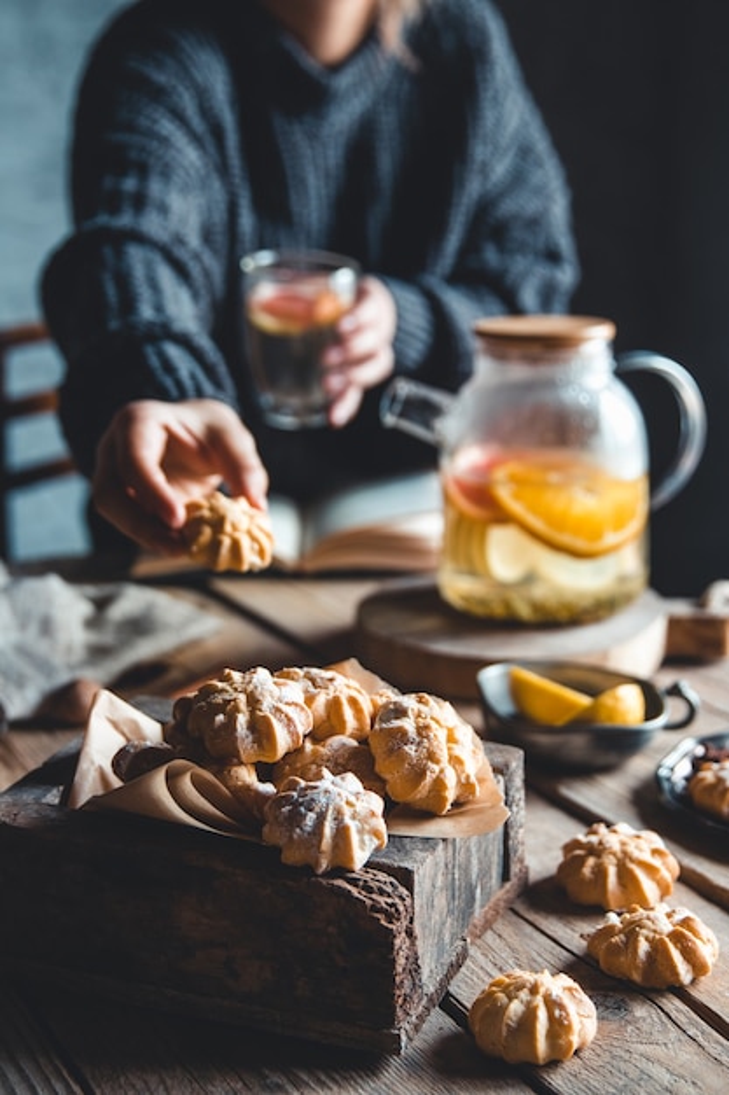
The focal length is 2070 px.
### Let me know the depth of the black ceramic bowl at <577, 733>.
1.09 m

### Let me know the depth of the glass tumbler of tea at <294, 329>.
1.40 m

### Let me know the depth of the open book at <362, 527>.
1.43 m

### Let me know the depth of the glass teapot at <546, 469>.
1.25 m

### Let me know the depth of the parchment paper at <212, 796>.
0.91 m

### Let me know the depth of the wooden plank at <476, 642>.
1.24 m

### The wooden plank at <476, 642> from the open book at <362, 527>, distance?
0.22 m

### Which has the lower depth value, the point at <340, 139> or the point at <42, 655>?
the point at <42, 655>

